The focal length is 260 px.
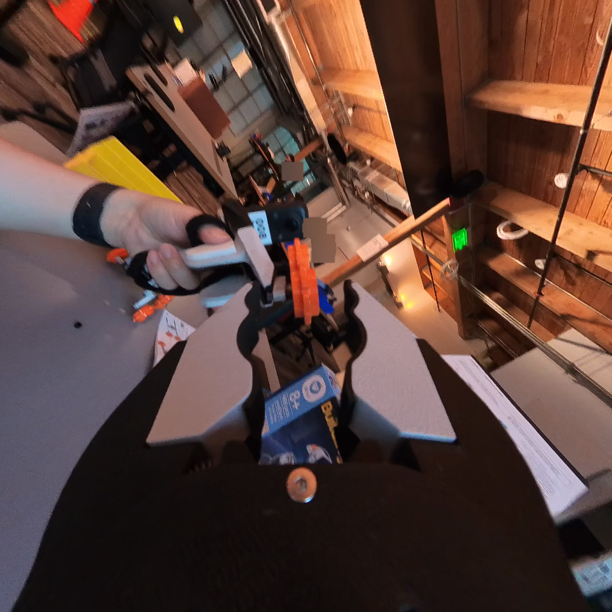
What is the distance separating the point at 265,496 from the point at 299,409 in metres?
0.408

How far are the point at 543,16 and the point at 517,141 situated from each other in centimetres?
102.4

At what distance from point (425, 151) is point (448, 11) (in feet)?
3.514

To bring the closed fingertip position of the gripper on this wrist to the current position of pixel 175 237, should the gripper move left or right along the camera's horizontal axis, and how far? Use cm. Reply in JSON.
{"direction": "left", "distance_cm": 12.4}

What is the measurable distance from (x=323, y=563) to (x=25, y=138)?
766 mm

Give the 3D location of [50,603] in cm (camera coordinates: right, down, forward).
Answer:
(-4.0, 4.6, 4.0)

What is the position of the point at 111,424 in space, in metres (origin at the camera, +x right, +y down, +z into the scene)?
(-0.049, 0.030, 0.065)

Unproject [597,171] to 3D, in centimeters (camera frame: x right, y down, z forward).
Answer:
(253.9, -117.2, 223.4)

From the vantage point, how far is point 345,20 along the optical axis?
4.105 metres

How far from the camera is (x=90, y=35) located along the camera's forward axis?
3.619 metres

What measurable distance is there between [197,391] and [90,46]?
2.562m

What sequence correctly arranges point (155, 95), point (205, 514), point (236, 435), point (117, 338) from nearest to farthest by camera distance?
point (205, 514), point (236, 435), point (117, 338), point (155, 95)

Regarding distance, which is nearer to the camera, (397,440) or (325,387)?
(397,440)

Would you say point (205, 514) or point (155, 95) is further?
point (155, 95)

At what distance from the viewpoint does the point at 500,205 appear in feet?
10.525

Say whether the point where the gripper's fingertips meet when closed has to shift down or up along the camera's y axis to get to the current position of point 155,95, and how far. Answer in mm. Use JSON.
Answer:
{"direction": "up", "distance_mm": 1070}

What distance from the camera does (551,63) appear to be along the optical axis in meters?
2.109

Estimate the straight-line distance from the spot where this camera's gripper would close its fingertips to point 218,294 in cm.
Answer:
9.7

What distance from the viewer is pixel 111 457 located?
0.058 metres

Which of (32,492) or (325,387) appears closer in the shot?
(32,492)

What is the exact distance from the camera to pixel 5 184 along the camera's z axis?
0.751ft

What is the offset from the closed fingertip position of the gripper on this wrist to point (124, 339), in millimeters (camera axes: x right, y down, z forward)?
(-287, 67, 254)

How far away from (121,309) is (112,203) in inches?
10.04

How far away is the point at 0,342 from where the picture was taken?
27.3 cm

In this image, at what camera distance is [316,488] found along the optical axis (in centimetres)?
5.0

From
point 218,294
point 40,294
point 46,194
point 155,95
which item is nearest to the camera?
point 218,294

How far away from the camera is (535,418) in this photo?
3.477 meters
